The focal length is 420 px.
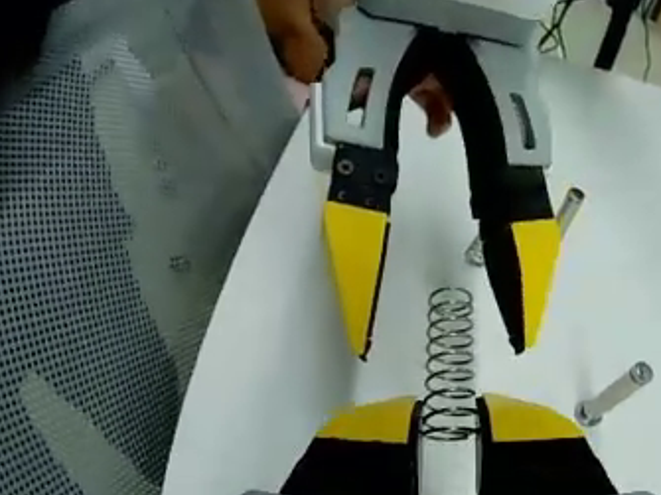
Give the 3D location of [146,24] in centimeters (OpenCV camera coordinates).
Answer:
(-13.0, -13.8, 22.8)

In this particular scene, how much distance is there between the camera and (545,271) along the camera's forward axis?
136 millimetres

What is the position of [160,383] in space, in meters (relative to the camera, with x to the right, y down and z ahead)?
(-0.105, 0.081, 0.228)

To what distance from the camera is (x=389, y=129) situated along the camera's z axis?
0.478 feet

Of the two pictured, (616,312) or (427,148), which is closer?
(616,312)

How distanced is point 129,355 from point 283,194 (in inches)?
6.32

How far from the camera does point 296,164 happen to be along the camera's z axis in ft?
1.09

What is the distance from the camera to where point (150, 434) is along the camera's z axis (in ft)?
0.70

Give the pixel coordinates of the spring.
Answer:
[454,334]

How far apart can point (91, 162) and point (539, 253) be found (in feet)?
0.74

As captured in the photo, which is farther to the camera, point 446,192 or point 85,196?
point 446,192

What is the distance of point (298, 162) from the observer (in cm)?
33.4

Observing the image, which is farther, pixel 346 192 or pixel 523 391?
pixel 523 391

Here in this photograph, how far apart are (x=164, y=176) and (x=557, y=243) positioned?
22.6 cm

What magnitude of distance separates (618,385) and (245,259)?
22.6 cm

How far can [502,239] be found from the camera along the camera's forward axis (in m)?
0.14

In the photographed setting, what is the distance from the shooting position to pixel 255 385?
0.21m

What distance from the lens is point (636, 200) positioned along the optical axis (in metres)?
0.31
